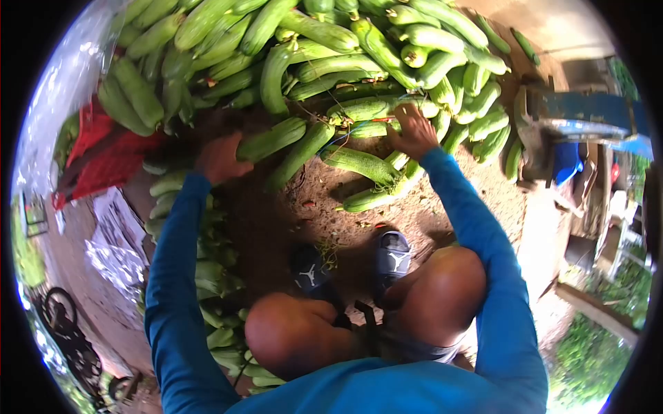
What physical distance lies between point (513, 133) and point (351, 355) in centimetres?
90.1

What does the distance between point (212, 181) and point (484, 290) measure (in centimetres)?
51.8

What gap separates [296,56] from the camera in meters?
0.37

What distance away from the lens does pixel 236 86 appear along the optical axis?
1.359 feet

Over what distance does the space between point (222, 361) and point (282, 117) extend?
35.00 inches

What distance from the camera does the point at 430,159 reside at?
35.1 centimetres

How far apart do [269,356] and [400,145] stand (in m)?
0.42

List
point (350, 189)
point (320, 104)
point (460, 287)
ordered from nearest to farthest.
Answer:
point (460, 287)
point (320, 104)
point (350, 189)

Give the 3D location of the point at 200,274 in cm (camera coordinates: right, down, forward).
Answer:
(-36.1, 15.4, 46.6)

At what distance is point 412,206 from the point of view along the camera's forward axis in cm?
64.0

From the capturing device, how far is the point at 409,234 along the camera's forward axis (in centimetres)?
67.0

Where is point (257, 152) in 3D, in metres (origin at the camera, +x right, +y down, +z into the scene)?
(-0.177, -0.143, 0.437)

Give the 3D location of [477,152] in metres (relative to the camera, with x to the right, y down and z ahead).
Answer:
(0.452, -0.205, 0.544)

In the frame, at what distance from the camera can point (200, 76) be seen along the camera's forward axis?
362 millimetres

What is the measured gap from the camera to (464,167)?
0.61 meters

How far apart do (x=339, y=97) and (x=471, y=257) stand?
45.8 cm

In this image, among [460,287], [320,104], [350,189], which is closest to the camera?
[460,287]

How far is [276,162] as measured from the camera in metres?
0.52

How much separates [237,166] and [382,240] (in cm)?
45.9

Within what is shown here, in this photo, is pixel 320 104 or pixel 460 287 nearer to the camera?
pixel 460 287

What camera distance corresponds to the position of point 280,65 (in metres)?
0.36
